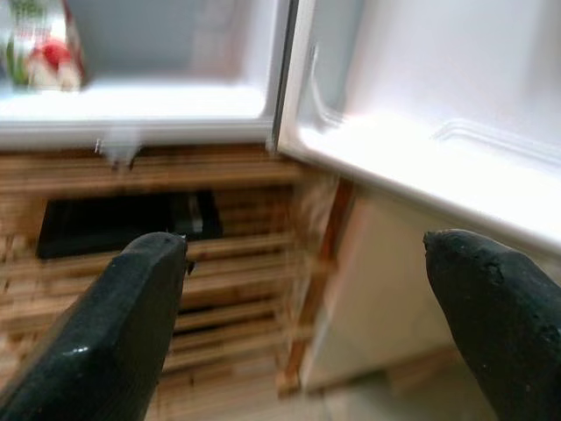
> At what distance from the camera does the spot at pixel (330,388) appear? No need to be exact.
86 centimeters
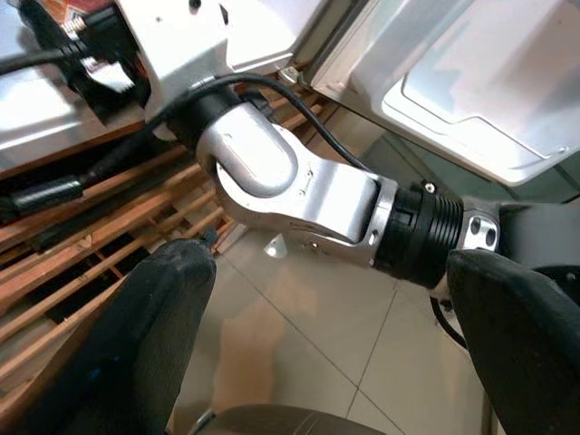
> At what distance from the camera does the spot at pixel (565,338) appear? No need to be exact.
6 centimeters
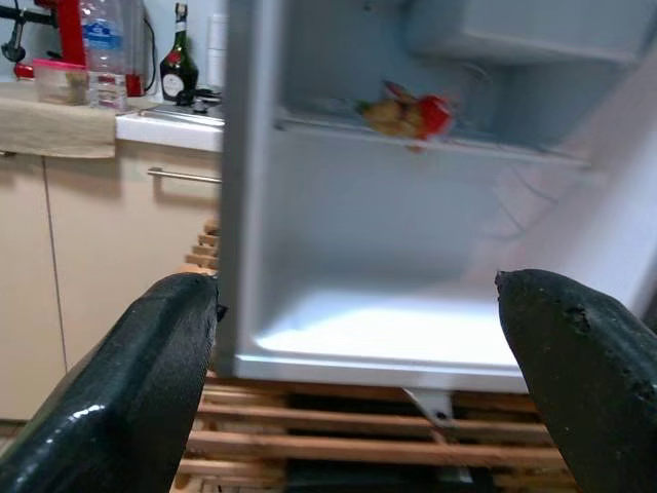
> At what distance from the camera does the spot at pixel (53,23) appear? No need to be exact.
95 centimeters
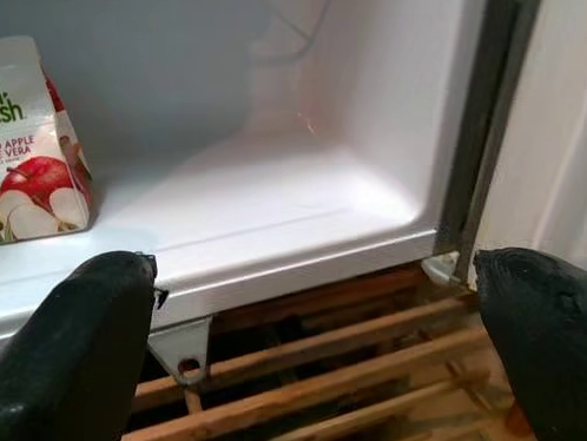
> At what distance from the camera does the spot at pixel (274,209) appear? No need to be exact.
33 centimeters
